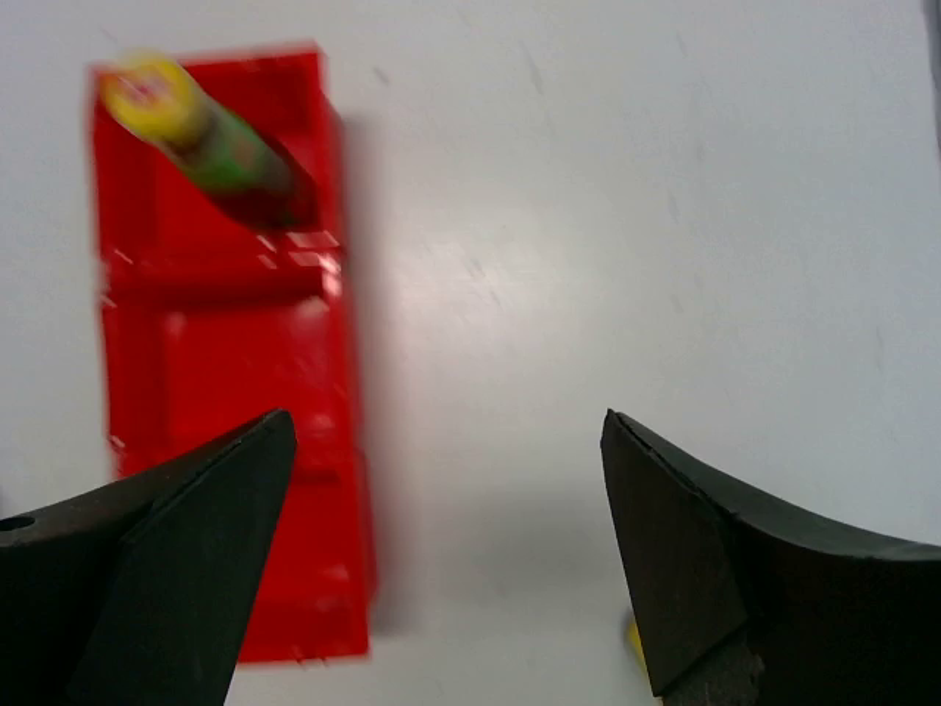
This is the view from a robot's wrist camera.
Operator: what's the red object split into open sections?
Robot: a divided tray
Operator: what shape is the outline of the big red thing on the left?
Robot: a long rectangle
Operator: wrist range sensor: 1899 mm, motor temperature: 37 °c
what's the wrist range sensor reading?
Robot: 1899 mm
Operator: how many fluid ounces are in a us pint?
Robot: 16 fluid ounces
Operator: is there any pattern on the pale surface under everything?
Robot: no, it's plain and a bit shiny, with a soft glare on it.
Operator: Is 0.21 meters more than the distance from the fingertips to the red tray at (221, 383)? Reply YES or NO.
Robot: NO.
